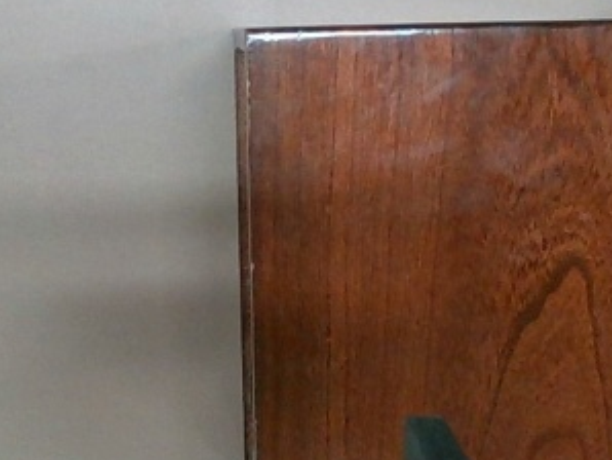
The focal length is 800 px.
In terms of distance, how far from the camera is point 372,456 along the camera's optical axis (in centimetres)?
41.5

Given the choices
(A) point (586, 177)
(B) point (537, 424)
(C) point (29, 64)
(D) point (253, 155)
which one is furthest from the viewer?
(C) point (29, 64)

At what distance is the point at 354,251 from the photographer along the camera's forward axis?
38.8 cm

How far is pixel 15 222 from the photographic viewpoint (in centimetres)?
56.9

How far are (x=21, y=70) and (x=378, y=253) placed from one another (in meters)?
0.308

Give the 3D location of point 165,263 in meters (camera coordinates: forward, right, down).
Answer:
(0.591, -0.105, 0.025)

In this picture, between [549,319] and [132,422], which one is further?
[132,422]

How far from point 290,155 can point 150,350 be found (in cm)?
28.7

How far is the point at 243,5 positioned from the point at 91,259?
217mm

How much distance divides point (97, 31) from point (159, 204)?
0.133 metres

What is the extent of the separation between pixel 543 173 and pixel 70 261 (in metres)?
0.347

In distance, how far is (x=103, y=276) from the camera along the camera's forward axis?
58.7 centimetres

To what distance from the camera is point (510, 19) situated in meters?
0.581

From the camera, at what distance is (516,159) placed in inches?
15.26

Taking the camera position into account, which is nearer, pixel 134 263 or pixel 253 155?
pixel 253 155

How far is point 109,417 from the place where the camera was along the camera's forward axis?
61.4cm

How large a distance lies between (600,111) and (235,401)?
358mm

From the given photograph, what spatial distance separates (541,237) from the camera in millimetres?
399

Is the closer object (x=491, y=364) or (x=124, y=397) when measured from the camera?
(x=491, y=364)

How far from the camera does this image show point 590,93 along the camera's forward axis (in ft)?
1.262

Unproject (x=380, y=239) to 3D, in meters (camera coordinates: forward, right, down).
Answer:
(0.388, 0.035, 0.004)

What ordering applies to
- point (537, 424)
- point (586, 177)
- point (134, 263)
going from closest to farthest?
point (586, 177)
point (537, 424)
point (134, 263)

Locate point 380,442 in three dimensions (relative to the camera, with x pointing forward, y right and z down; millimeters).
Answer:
(414, 36, 104)
